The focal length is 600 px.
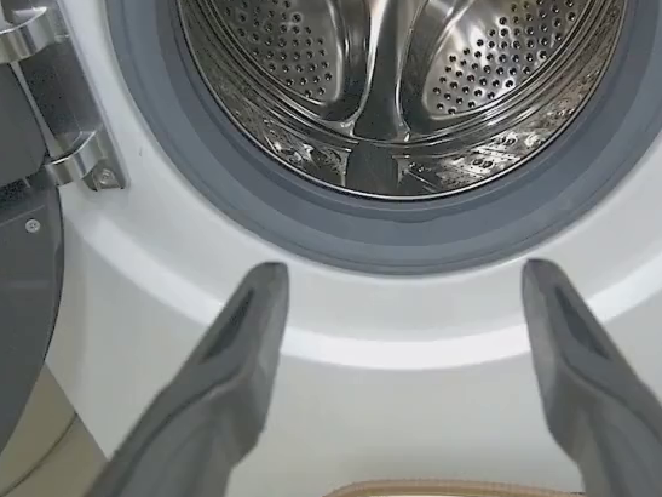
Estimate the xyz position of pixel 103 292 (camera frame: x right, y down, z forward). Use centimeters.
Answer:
(-16.2, 3.2, 45.1)

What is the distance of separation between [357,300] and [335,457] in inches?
7.08

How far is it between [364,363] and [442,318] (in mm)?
72

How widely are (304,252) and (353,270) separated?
0.129ft

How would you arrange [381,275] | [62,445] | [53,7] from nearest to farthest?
1. [53,7]
2. [381,275]
3. [62,445]

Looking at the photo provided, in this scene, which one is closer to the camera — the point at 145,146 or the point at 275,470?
the point at 145,146

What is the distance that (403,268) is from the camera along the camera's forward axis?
1.433 ft

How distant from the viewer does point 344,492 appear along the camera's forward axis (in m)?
0.478

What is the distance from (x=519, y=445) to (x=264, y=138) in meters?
0.350

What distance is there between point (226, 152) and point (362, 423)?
25.8 cm

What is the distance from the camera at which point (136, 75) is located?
0.368 metres

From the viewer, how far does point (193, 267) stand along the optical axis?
1.488 feet

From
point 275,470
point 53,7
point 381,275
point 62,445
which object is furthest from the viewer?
point 62,445

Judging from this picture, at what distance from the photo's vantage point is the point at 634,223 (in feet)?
1.280

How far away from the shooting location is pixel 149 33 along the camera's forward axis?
35.2cm

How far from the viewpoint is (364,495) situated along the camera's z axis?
482 mm

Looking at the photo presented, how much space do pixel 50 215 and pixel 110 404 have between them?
220 millimetres

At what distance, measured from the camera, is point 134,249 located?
44.4cm

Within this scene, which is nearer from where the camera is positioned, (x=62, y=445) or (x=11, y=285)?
(x=11, y=285)

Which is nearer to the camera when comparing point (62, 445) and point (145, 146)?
point (145, 146)

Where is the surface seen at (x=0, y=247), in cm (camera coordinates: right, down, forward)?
(-18.2, 0.0, 35.4)

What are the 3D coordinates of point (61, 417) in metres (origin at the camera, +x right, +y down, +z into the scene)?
(-0.340, 0.215, 0.801)

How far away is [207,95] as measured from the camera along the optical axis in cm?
44.0
